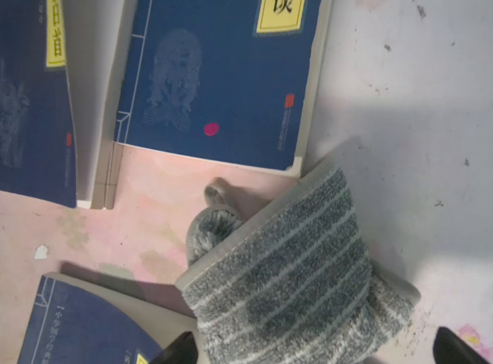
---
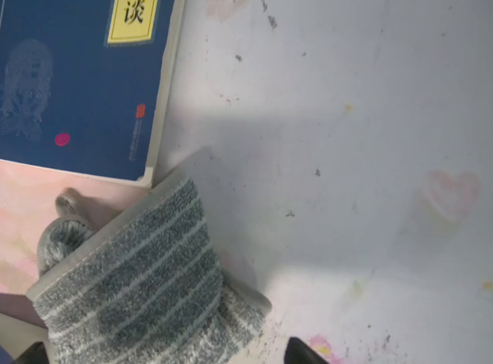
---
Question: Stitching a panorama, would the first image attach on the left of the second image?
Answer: Yes

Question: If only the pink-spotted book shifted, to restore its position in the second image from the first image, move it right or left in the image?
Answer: Left

